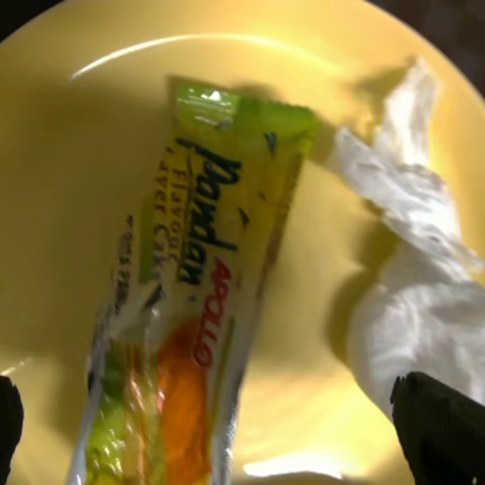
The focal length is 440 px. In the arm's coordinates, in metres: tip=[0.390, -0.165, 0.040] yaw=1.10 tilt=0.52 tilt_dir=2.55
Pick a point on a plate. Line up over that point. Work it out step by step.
Plate: pixel (31, 170)
Where the gripper would land: (193, 366)
Offset right in the image ≈ -0.051 m
Offset up in the image ≈ 0.058 m
Image right, in the arm's axes = (cos(yaw), sin(yaw)) = (cos(1.10), sin(1.10)) = (0.454, 0.891)
Image up, in the arm's axes = (-sin(yaw), cos(yaw)) = (-0.891, 0.454)
Move = offset right × image right + offset up × image up = -0.051 × (0.454, 0.891) + 0.058 × (-0.891, 0.454) = (-0.075, -0.019) m
Goal = tip + move = (0.390, -0.165) + (-0.075, -0.019) = (0.315, -0.184) m
Distance to move = √((-0.075)² + (-0.019)²) = 0.077 m
Lined up before moving (within 0.02 m)? 0.077 ≥ 0.02, so no
